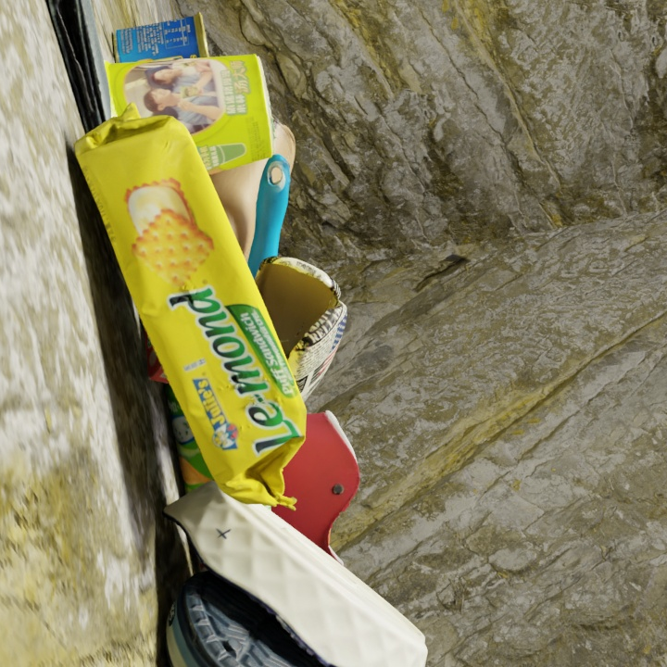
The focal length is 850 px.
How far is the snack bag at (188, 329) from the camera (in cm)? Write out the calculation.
Edges: (122, 114), (288, 507)
Physical size ≈ 26.5 cm
Size in pixels = sqrt((288 - 122)^2 + (507 - 114)^2) = 427 px
Distance = focal length * physical size / size in pixels = 850 * 26.5 / 427 = 52.8 cm
